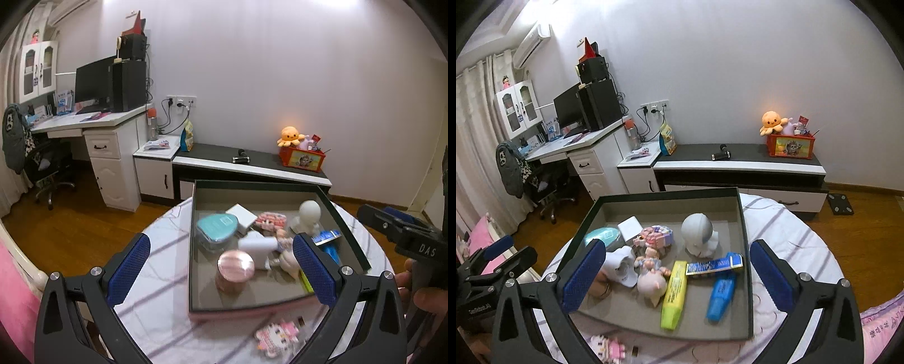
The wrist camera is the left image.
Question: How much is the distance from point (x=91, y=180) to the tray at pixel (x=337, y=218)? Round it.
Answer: 198 cm

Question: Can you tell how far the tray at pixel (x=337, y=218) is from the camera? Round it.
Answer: 28 cm

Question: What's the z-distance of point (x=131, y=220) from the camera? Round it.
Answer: 117 cm

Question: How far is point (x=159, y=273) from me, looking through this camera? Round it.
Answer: 22 cm

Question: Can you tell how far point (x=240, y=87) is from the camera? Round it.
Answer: 115 cm

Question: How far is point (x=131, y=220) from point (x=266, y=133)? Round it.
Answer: 126 cm

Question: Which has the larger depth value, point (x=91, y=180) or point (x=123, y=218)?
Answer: point (x=91, y=180)

